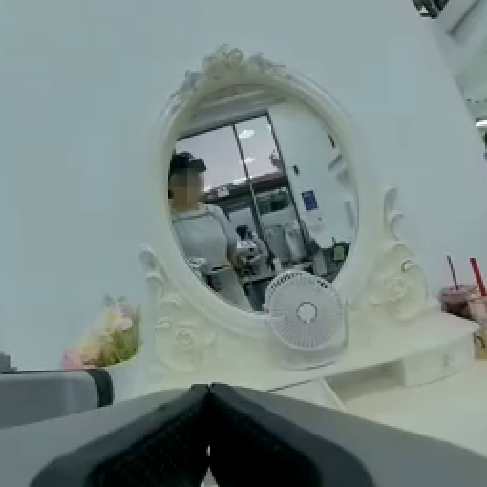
What's the actual width across the small fan?
Around 159 millimetres.

Where along the depth axis is the small fan, counting from the camera?
Around 547 millimetres.

